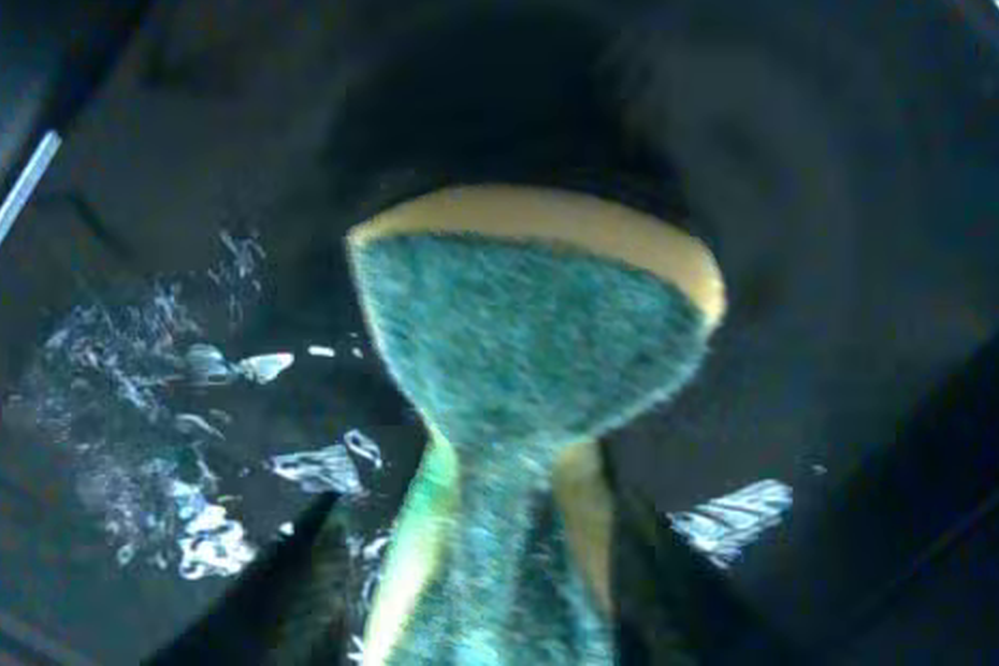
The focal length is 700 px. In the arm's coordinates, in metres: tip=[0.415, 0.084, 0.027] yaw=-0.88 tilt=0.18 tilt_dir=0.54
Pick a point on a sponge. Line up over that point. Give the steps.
Sponge: pixel (527, 342)
Spot straight below the gripper: (477, 519)
Offset right in the image: about 0.005 m
Offset up in the image: about 0.027 m
Image right, in the arm's axes = (cos(yaw), sin(yaw)) = (cos(-0.88), sin(-0.88)) = (0.637, -0.771)
Image up, in the arm's axes = (-sin(yaw), cos(yaw)) = (0.771, 0.637)
Move = offset right * image right + offset up * image up = 0.005 * (0.637, -0.771) + 0.027 * (0.771, 0.637) = (0.024, 0.013) m
Goal = tip + move = (0.415, 0.084) + (0.024, 0.013) = (0.439, 0.097) m
Length of the move = sqrt(0.024^2 + 0.013^2) = 0.027 m
Lined up before the move (within 0.02 m)? 0.027 >= 0.02, so no
